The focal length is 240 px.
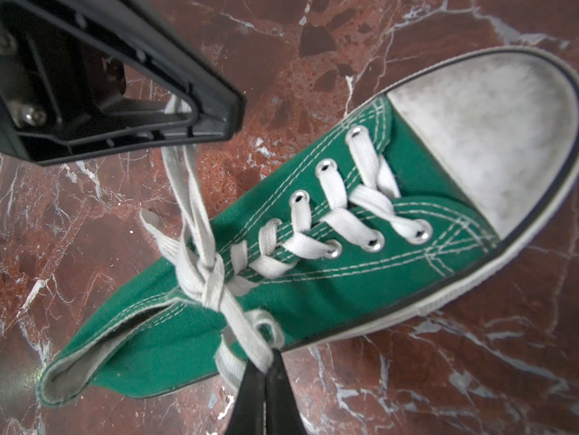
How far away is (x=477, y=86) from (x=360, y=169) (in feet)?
0.161

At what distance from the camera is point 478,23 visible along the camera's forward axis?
14.7 cm

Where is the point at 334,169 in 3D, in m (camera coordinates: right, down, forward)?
(0.019, -0.019, 0.110)

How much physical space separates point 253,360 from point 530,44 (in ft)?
0.624

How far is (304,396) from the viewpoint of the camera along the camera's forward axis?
13.4 centimetres

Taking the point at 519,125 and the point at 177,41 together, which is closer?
the point at 177,41

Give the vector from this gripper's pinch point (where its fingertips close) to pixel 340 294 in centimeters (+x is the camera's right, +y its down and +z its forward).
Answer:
(3.4, -1.9, 1.8)

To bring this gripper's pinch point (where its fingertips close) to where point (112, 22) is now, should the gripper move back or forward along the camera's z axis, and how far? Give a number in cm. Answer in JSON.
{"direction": "back", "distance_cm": 3.1}

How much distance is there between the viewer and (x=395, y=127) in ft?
0.350

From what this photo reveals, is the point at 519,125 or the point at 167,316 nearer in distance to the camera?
the point at 519,125

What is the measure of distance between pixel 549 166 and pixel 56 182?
14.46 inches

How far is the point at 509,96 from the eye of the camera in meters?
0.098

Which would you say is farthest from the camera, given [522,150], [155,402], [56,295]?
[56,295]

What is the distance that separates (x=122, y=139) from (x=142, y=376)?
116 millimetres

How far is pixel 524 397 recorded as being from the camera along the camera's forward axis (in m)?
0.113

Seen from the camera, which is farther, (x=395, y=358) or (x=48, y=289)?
(x=48, y=289)

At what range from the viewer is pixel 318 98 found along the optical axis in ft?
0.543

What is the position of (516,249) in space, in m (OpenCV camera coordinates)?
(0.085, 0.011, 0.103)

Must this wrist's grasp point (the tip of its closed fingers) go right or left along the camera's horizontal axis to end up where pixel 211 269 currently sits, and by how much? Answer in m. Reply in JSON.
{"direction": "left", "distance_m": 0.019}

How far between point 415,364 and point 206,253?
11.1cm

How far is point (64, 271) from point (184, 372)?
0.590 feet

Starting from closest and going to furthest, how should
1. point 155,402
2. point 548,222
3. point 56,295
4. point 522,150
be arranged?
point 522,150, point 548,222, point 155,402, point 56,295

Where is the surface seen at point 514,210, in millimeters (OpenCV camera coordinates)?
(80, -2, 98)

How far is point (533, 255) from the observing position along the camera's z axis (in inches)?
4.78

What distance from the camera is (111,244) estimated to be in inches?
7.71

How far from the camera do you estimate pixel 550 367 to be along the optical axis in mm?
113

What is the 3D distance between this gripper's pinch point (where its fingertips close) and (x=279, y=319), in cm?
2.3
